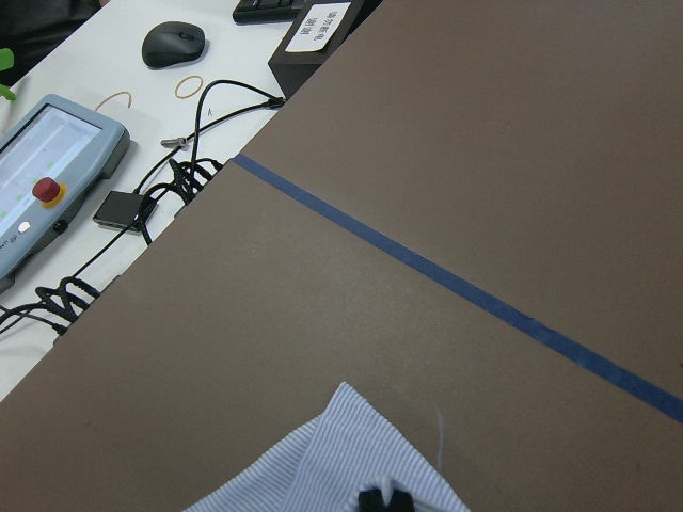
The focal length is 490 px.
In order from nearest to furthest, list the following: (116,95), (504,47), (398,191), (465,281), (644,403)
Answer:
(644,403)
(465,281)
(398,191)
(504,47)
(116,95)

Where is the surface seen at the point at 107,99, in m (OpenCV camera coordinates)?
(-0.359, -0.236, 0.750)

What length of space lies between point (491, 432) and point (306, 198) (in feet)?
0.68

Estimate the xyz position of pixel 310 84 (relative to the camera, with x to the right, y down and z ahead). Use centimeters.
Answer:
(-3.0, -15.2, 44.3)

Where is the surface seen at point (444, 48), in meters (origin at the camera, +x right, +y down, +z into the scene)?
(0.085, -0.172, 0.412)

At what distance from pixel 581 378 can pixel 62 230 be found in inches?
23.34

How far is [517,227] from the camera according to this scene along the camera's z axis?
305 mm

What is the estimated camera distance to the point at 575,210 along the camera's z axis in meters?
0.30

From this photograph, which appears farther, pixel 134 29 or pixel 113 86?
pixel 134 29

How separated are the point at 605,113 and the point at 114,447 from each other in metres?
0.39

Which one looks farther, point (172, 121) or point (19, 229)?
point (172, 121)

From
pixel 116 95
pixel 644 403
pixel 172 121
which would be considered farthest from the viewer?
pixel 116 95

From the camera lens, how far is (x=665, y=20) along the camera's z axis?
13.86 inches

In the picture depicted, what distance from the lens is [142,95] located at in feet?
2.38

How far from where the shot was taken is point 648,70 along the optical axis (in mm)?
334

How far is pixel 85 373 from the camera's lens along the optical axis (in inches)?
13.87

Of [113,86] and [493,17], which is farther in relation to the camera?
[113,86]

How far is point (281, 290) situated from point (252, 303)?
0.02m

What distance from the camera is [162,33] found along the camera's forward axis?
0.72 meters

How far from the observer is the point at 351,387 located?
0.933 feet

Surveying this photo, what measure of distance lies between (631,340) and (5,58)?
0.98m

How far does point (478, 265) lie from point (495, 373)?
0.223 feet

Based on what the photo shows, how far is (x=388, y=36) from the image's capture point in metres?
0.44
